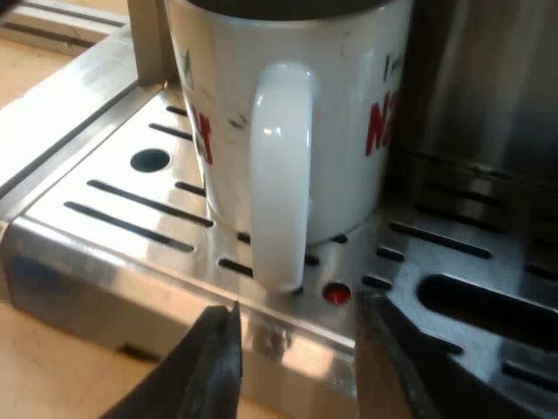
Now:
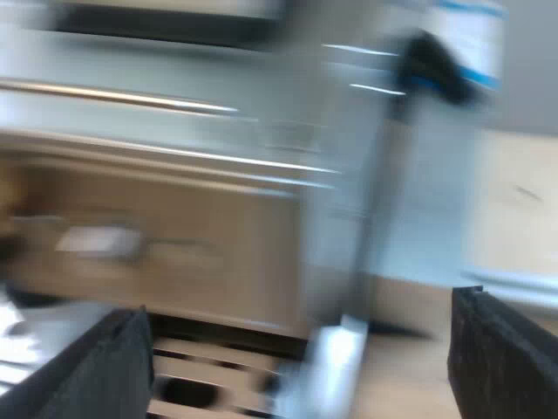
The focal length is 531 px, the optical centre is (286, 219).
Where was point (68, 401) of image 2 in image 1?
on the gripper
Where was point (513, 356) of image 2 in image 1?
on the gripper
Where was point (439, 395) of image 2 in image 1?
out of view
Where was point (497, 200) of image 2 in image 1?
out of view
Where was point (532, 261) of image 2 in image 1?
out of view
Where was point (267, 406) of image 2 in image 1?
out of view
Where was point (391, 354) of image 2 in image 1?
out of view
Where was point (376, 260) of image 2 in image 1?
out of view
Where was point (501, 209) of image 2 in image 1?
out of view
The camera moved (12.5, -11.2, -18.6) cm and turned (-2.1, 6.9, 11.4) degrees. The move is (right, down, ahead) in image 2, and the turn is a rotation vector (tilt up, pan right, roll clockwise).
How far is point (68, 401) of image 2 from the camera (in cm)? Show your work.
Match in image 1: it moves with the camera, so can't triangulate
Depth ≈ 7.5 cm
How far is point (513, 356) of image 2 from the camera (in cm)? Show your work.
Match in image 1: it moves with the camera, so can't triangulate
Depth ≈ 8.8 cm
